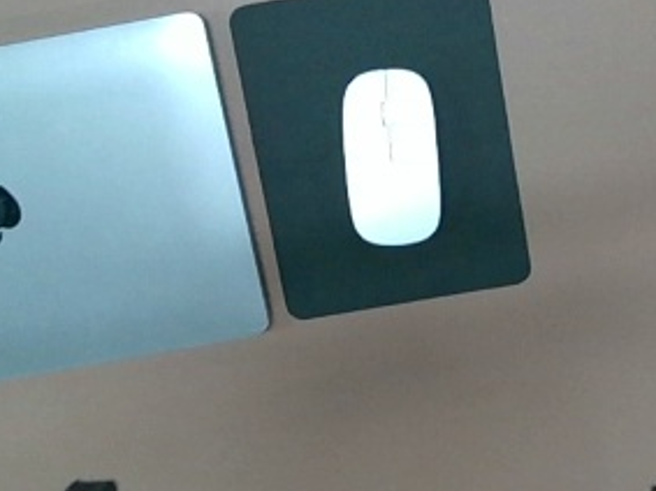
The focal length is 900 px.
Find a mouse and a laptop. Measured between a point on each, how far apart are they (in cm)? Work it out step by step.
Mouse: at (392, 163), depth: about 57.4 cm
Laptop: at (10, 209), depth: about 56.8 cm
Offset in the image plane: about 24.5 cm
Depth offset = 57.4 - 56.8 = 0.6 cm
Straight-line distance = sqrt(offset in the image plane^2 + depth offset^2) = sqrt(24.5^2 + 0.6^2) = 24.5 cm
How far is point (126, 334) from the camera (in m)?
0.585
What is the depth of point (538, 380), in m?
0.604
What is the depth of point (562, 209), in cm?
58.6
